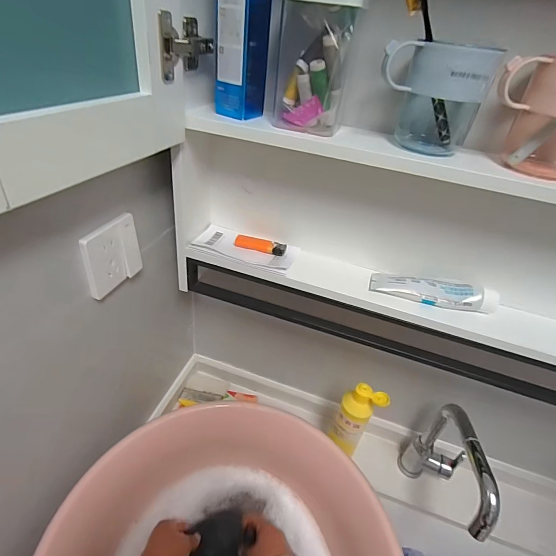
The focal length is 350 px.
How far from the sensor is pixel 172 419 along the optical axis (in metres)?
0.55

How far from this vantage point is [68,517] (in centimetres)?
42.2

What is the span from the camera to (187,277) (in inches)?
22.45

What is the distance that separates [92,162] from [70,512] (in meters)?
0.42

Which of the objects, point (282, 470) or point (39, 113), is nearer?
point (39, 113)

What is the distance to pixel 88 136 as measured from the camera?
1.169ft

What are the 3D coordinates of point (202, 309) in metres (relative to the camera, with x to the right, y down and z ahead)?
(-0.212, 0.088, 0.982)

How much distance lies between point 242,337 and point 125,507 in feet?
1.82

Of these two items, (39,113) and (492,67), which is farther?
(492,67)

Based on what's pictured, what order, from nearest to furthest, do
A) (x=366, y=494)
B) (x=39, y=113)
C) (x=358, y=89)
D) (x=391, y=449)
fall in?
(x=39, y=113), (x=358, y=89), (x=366, y=494), (x=391, y=449)

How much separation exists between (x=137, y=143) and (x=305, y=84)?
20.5cm

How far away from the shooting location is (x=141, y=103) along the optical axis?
1.285 feet

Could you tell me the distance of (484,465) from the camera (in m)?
0.49

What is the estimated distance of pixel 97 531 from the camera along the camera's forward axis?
1.473 ft

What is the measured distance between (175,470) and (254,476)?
0.13 m

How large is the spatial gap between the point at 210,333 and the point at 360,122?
0.72 metres

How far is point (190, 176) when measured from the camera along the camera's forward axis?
1.614 feet

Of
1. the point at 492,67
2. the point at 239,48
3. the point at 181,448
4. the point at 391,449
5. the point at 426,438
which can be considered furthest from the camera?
the point at 391,449

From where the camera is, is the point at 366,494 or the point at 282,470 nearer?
the point at 366,494

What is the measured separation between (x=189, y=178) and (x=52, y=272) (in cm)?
21.7

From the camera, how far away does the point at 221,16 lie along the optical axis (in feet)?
1.26

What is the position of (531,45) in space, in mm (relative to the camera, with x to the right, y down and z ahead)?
(319, -294, 457)

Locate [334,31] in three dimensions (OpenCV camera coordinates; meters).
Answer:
(0.057, -0.253, 0.366)
